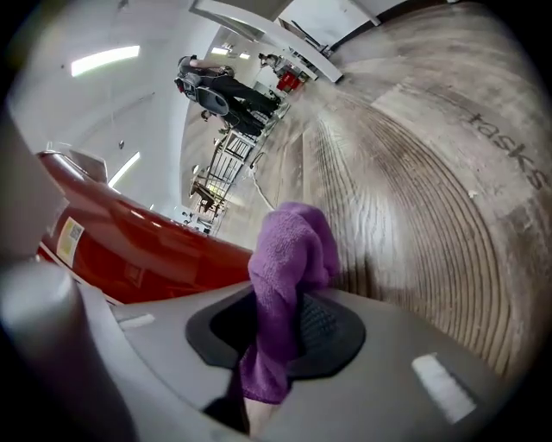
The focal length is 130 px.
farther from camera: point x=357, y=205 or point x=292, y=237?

Point x=357, y=205

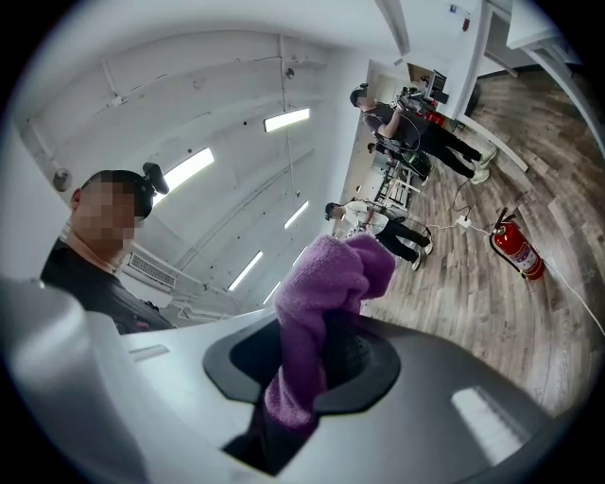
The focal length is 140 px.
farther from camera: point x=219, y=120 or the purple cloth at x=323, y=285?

Point x=219, y=120

